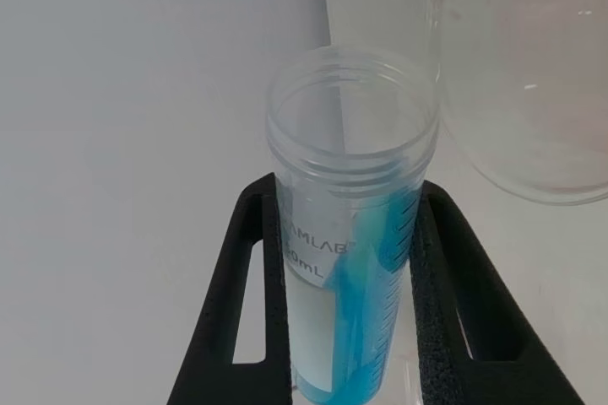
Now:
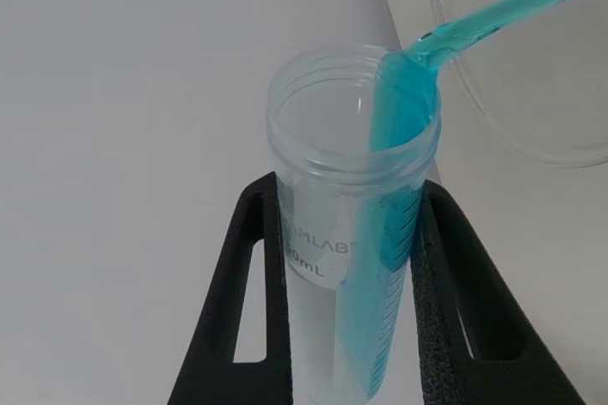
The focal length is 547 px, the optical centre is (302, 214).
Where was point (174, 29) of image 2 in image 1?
out of view
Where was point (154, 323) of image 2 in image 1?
[45, 234]
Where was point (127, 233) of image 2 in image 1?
[19, 137]
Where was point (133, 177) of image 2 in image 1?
[29, 76]
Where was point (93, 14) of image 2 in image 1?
out of view
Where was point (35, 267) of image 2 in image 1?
out of view
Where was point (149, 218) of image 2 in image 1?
[46, 123]
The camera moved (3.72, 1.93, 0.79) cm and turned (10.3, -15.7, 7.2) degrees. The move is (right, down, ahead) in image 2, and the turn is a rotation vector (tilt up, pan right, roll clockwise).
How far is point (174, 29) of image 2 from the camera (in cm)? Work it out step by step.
Match in image 1: out of view, so can't triangulate
Estimated depth ≈ 36.9 cm
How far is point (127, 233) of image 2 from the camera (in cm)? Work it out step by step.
Match in image 1: (19, 137)
Lens distortion: small
Without the rotation = (19, 137) rotated by (-10.3, 15.7, -7.2) degrees = (189, 262)
Disparity in x = 189 − 127 = 62 px
Pixels from centre = 189 − 302 = -113 px
Depth = (focal length × move right − pixels from centre × move ahead) ÷ disparity = (547 × 3.72 − (-113) × 0.79) ÷ 62 = (2034.84 − (-89.27)) ÷ 62 = 2124.11 ÷ 62 = 34.3 cm
